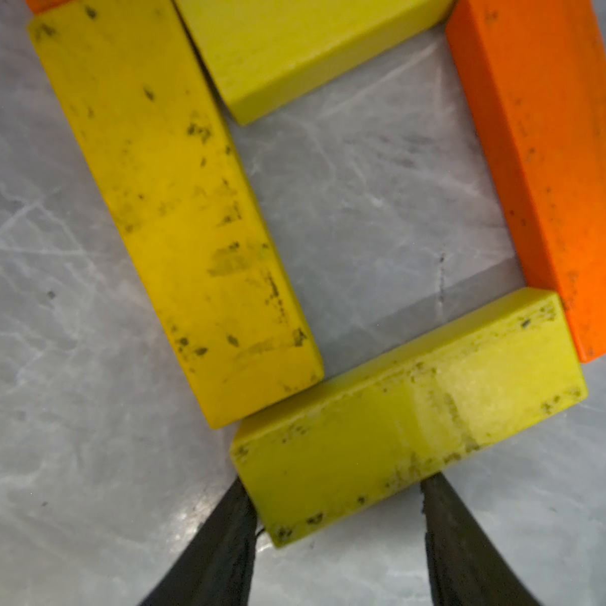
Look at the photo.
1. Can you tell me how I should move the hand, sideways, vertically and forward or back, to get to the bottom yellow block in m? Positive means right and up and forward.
[+0.016, +0.027, +0.001]
